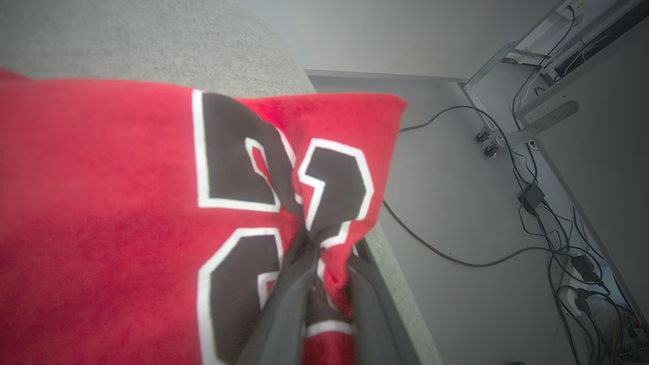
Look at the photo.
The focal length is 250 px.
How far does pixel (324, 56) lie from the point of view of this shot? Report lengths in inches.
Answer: 23.1 in.
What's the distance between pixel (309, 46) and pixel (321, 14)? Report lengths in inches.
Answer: 2.8 in.
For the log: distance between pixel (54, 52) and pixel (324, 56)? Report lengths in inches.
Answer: 20.5 in.
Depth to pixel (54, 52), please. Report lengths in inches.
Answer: 5.6 in.
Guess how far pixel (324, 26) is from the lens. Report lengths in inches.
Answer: 20.6 in.
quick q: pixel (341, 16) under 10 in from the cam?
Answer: No.
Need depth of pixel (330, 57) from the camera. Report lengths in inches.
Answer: 23.5 in.
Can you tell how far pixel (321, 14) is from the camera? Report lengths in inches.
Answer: 19.5 in.
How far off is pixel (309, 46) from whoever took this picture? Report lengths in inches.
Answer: 21.7 in.
